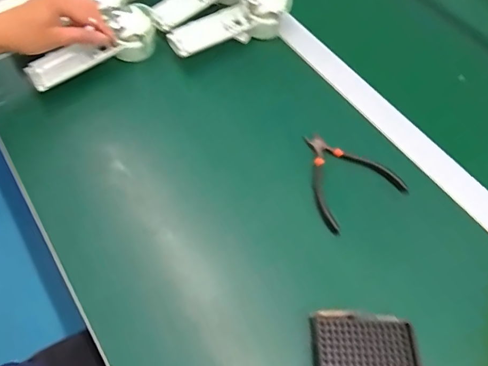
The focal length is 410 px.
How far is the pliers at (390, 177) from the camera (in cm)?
46.9
